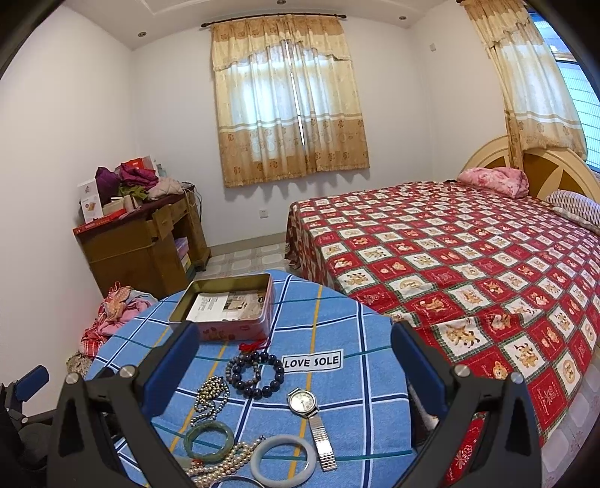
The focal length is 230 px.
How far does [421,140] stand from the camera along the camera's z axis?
2.183 metres

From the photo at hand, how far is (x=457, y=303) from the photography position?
354mm

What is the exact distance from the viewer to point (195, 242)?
2005mm

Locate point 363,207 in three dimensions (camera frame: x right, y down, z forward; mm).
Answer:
(373, -259, 1155)

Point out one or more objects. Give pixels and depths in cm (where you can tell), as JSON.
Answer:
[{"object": "dark bead bracelet", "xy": [255, 375]}, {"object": "pale bangle", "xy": [283, 460]}, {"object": "wristwatch", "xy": [302, 402], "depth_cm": 25.6}]

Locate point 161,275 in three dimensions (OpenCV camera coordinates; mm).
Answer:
(-797, 115, 1224)

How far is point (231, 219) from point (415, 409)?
2.348 meters

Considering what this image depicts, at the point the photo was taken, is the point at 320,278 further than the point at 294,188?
No

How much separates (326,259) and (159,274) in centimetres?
104.8

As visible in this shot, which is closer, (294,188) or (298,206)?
(298,206)

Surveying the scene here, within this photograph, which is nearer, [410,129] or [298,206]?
[298,206]

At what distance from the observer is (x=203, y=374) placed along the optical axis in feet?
1.048

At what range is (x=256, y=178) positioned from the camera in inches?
85.32

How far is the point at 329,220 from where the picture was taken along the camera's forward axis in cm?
98.7

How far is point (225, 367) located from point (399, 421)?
272mm

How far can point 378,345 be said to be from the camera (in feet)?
0.994

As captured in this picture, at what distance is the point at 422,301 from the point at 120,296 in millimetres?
1449

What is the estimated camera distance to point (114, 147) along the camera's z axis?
4.666ft
